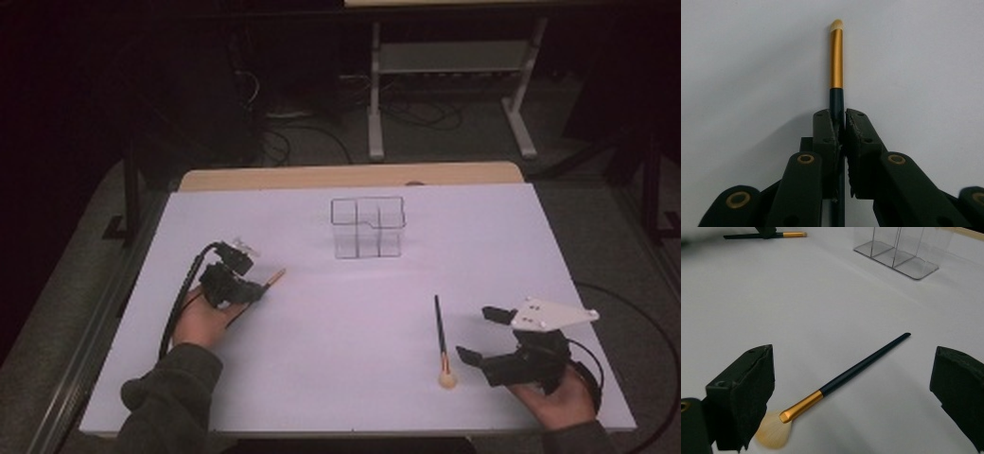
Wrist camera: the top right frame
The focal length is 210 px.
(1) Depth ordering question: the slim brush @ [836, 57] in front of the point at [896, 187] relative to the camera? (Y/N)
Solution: N.
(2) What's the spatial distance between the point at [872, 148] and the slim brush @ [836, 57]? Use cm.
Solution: 5.2 centimetres.
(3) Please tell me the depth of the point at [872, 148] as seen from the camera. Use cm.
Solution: 7.4 centimetres.
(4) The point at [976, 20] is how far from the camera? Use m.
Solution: 0.135 metres.
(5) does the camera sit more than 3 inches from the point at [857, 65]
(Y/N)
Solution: Y.
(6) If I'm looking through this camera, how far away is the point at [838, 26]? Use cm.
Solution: 12.1 centimetres.
